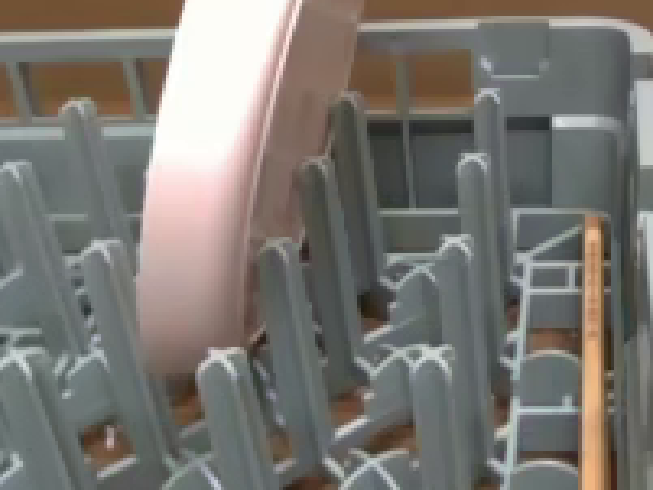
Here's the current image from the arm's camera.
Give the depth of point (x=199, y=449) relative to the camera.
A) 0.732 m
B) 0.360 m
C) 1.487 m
B
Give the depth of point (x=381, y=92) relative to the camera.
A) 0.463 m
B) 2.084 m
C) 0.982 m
A
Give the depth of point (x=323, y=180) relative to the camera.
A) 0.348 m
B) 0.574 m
A
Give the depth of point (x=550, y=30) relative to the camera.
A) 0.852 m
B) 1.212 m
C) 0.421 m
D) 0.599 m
C
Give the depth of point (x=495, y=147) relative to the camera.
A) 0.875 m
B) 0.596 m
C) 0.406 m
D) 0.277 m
C
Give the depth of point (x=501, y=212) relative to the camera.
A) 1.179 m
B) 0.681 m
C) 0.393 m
C
